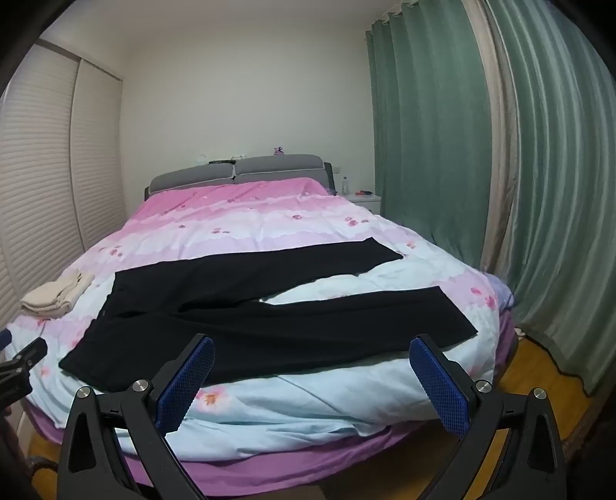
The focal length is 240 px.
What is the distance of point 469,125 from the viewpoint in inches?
44.64

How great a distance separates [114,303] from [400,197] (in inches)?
88.33

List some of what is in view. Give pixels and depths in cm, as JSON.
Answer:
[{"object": "white nightstand", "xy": [364, 200], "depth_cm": 250.1}]

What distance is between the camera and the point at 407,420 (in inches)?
13.94

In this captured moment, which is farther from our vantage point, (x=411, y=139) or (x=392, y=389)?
(x=411, y=139)

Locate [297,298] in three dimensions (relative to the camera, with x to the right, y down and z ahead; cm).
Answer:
(-2.6, 8.4, 57.1)

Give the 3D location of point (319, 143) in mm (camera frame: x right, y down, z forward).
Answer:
(129, -1319, 2380)

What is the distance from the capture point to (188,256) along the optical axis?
0.773 m

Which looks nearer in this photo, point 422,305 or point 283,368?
point 283,368

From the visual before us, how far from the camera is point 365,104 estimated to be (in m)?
2.248

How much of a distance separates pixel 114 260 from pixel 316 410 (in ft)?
3.240

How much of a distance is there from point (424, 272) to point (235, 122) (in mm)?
2420

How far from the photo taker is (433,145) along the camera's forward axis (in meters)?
1.533

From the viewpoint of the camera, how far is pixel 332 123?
231.1cm

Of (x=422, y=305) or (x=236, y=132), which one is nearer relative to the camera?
(x=422, y=305)

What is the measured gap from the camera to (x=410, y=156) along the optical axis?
1.820 m

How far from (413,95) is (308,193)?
134.3 cm

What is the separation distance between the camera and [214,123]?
6.849ft
